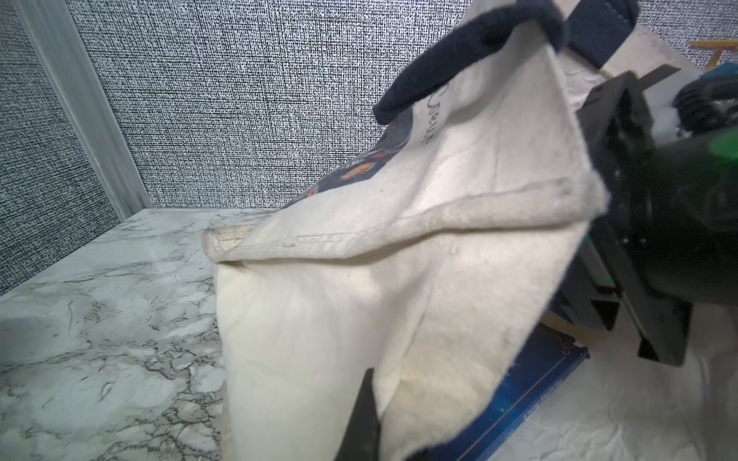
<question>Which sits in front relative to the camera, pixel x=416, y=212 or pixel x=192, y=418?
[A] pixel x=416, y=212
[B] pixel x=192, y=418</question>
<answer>[A] pixel x=416, y=212</answer>
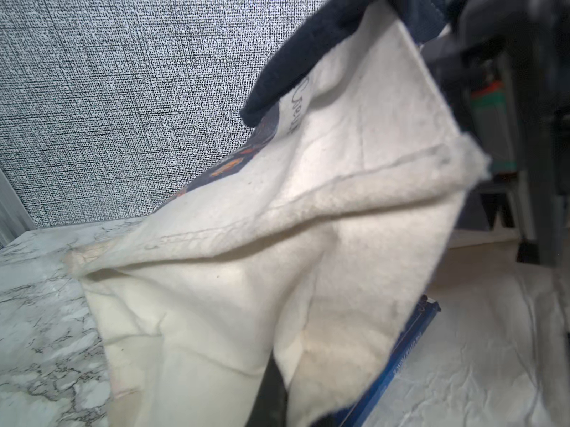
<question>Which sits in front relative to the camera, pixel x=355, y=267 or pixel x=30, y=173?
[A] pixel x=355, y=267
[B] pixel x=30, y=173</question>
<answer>[A] pixel x=355, y=267</answer>
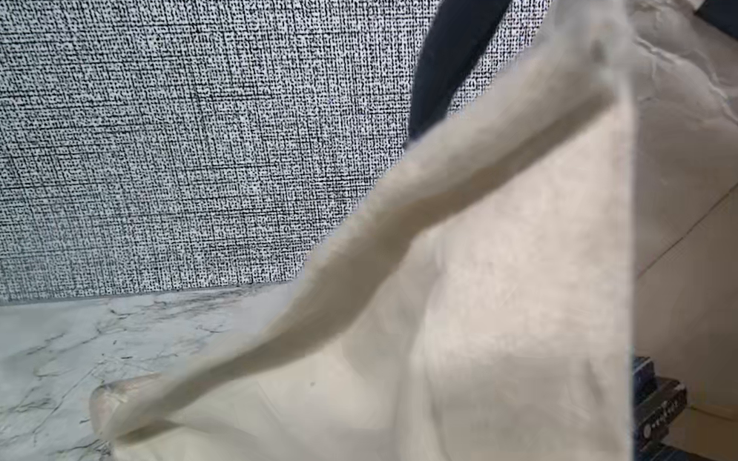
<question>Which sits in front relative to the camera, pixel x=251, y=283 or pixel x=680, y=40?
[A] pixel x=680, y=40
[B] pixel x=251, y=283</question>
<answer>[A] pixel x=680, y=40</answer>
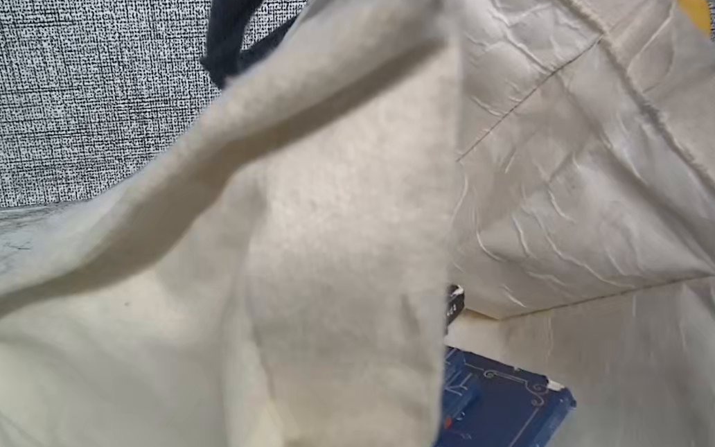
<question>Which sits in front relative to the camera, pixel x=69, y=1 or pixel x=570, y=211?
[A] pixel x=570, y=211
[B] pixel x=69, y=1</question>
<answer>[A] pixel x=570, y=211</answer>
